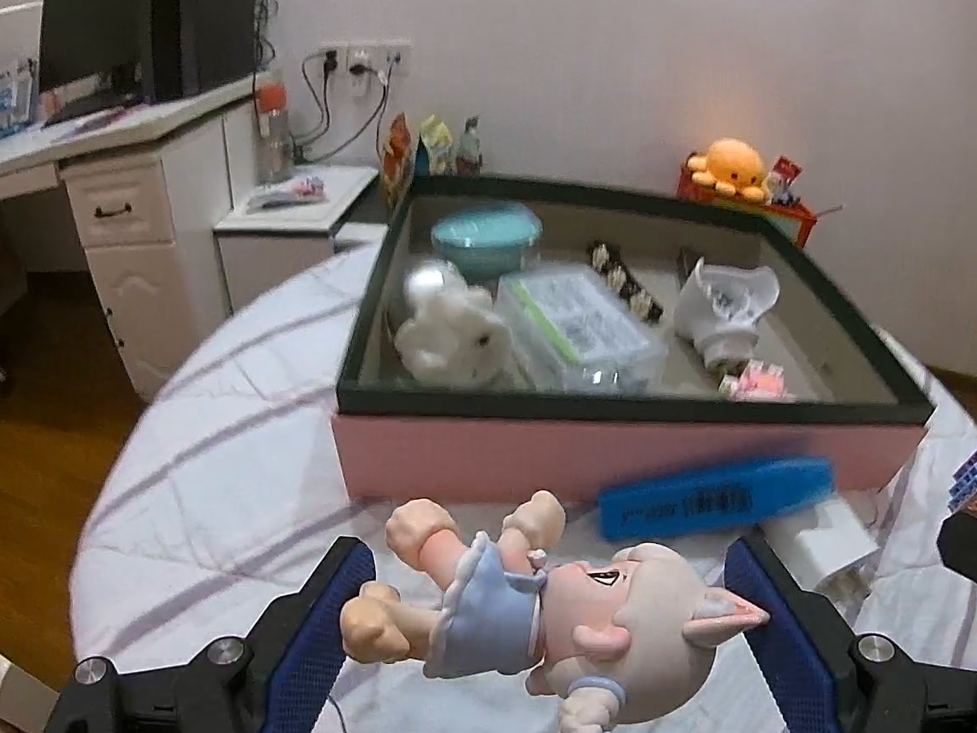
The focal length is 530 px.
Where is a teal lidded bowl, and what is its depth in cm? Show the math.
Pixel: (486, 235)
Edge pixels: (439, 257), (541, 227)
Size in pixels = √((541 - 439)² + (257 - 227)²) = 106 px
Real size ≈ 6.8 cm
Depth = focal length × real size / size in pixels = 530 × 6.8 / 106 = 34.0 cm
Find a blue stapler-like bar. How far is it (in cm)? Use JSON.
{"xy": [716, 500], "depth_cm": 20.1}
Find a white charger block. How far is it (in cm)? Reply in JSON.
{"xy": [829, 546], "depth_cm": 19.3}
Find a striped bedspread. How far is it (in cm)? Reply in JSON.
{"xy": [216, 454], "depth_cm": 20.3}
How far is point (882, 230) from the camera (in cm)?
133.4
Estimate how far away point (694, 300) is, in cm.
28.4
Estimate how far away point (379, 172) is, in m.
1.222
